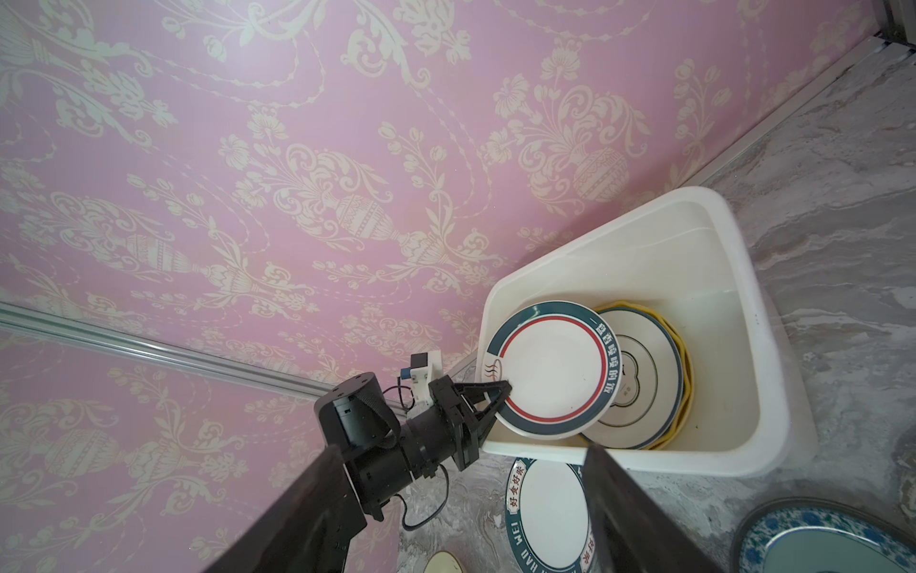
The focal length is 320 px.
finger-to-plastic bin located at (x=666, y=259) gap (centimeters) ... 38.1
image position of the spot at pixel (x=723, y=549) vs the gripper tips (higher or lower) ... lower
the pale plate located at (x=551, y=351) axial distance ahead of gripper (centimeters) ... 28.2
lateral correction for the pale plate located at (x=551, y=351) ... right
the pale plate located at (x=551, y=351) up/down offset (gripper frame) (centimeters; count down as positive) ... 18.0
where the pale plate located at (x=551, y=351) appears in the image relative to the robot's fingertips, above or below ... above
